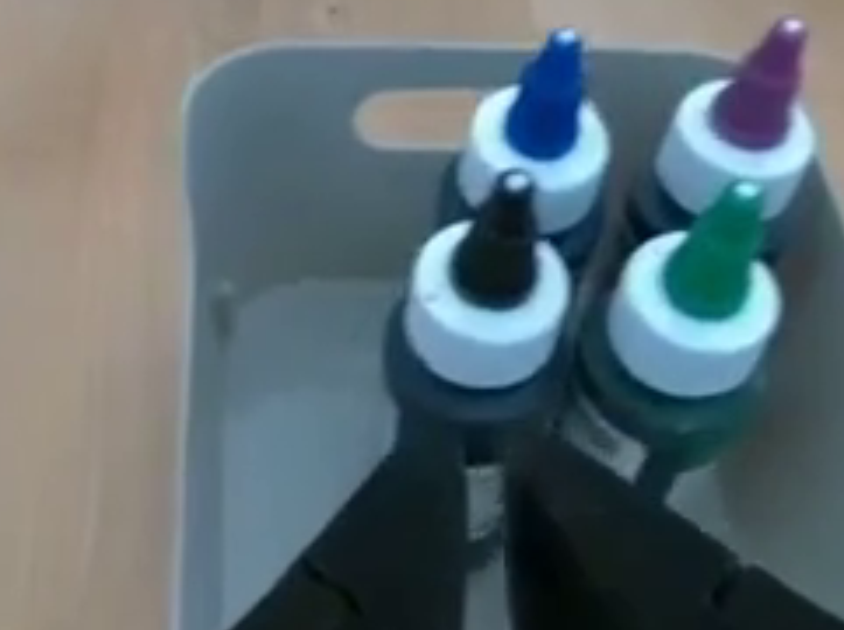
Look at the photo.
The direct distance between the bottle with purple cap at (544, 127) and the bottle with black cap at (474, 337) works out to 4.2 centimeters.
